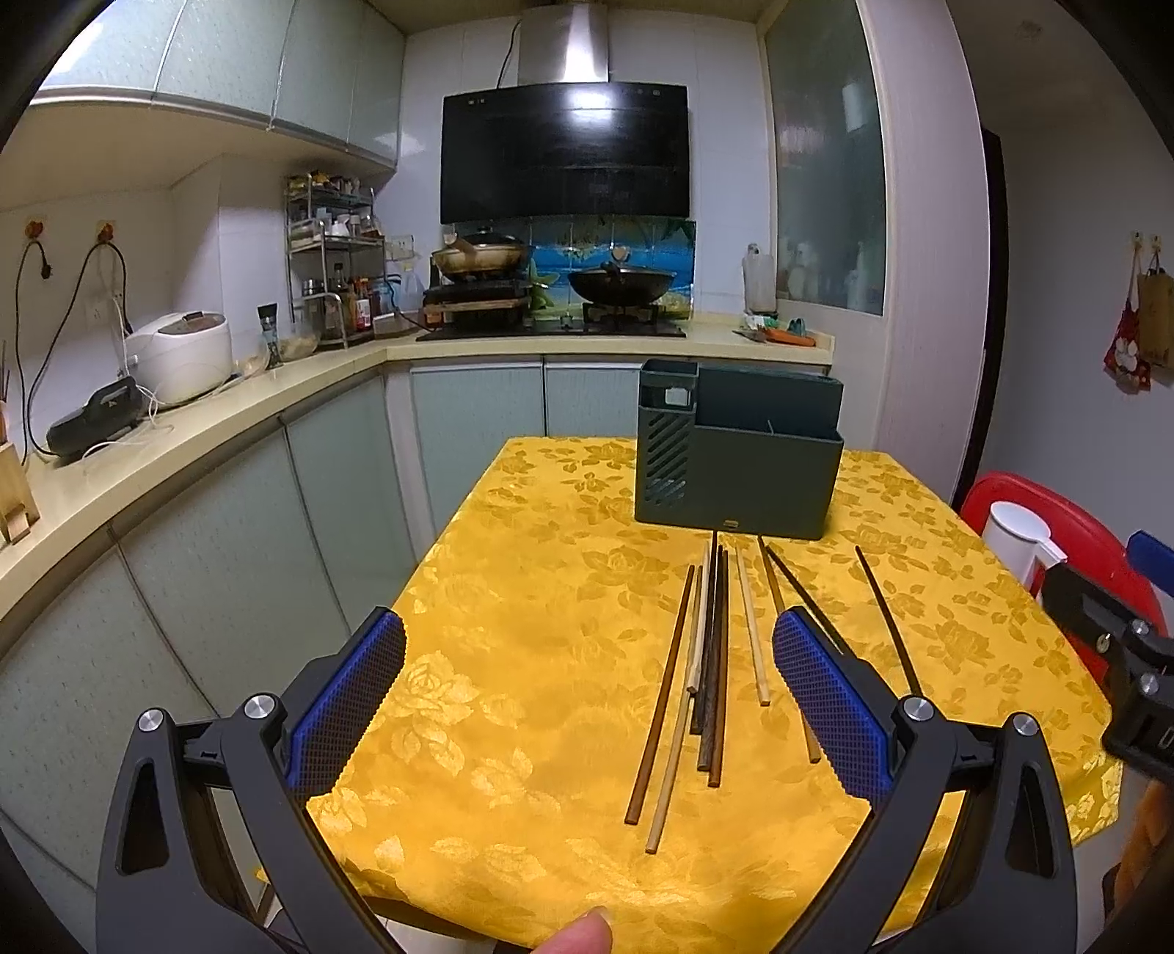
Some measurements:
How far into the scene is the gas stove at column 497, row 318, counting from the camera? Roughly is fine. About 129cm
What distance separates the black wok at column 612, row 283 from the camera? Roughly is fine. About 114cm
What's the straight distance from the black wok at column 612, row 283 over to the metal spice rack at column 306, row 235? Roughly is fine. About 96cm
